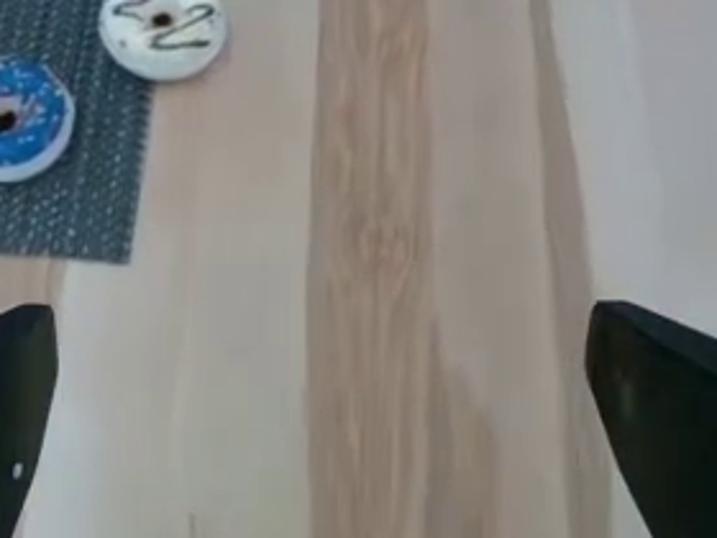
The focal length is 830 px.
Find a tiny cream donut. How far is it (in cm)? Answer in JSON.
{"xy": [160, 11], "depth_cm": 32.8}
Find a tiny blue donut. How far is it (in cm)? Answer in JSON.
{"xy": [6, 103], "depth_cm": 30.9}
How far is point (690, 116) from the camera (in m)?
0.335
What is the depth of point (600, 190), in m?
0.320
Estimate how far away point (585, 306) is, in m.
0.301
